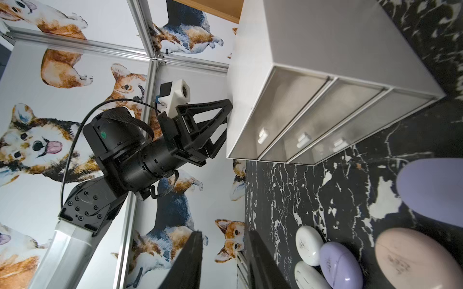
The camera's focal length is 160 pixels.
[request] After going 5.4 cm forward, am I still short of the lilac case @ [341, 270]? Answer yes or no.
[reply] no
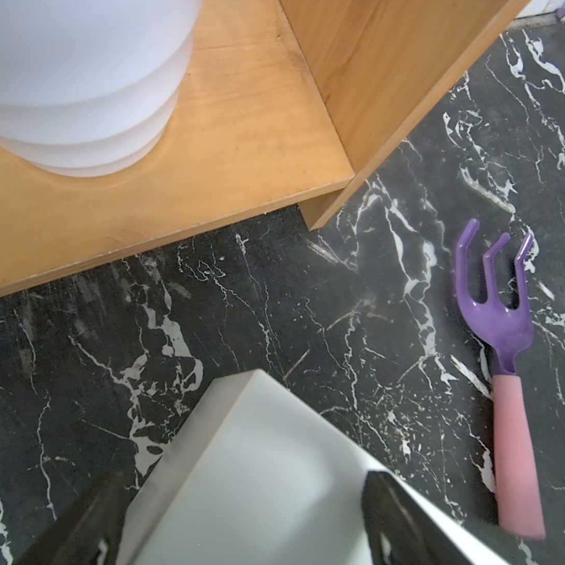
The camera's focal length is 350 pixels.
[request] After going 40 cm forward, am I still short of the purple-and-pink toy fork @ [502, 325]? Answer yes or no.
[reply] no
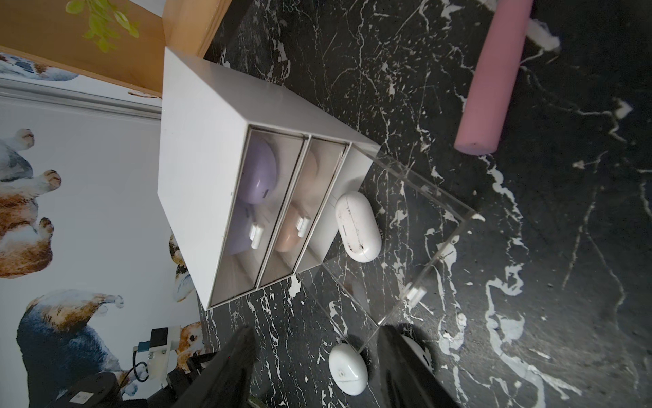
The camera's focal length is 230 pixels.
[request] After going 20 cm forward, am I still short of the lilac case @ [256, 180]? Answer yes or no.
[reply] no
